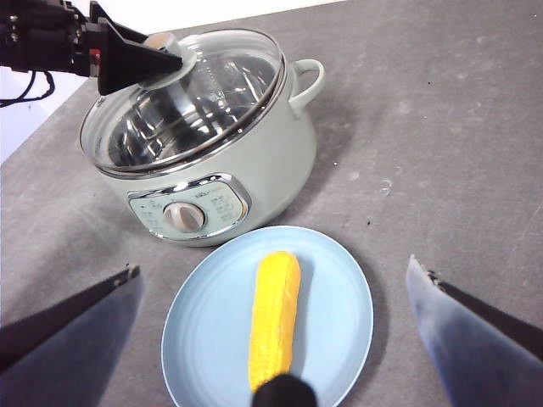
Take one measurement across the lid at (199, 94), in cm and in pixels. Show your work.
Actual size ≈ 23.5 cm
Edges: (97, 166), (274, 42)
Size in the image = sqrt((274 - 97)^2 + (166 - 42)^2) = 216 px
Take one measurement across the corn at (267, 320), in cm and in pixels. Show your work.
Actual size ≈ 3.7 cm
Edges: (252, 319), (293, 324)
Size in the image = sqrt((293 - 252)^2 + (324 - 319)^2) = 41 px
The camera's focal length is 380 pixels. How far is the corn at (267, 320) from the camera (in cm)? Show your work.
Depth = focal length * actual size / size in the image = 380 * 3.7 / 41 = 34.3 cm
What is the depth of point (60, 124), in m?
0.820
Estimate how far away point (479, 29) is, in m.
0.563
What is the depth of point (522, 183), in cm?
37.9
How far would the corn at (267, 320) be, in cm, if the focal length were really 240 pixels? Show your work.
Depth = focal length * actual size / size in the image = 240 * 3.7 / 41 = 21.7 cm
